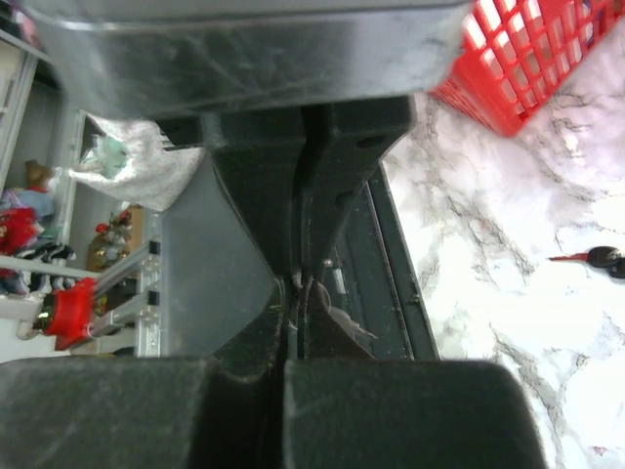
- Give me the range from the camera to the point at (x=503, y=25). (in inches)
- Depth: 11.0 in.
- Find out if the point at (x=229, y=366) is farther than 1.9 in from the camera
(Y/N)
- Y.
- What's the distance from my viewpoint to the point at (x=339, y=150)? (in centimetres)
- The depth is 9.2 cm.
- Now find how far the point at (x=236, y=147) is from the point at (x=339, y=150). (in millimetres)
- About 25 mm.
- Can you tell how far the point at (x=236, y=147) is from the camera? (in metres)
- Its depth is about 0.080 m.
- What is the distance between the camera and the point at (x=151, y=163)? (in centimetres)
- The point at (x=151, y=163) sits about 73.1 cm away.
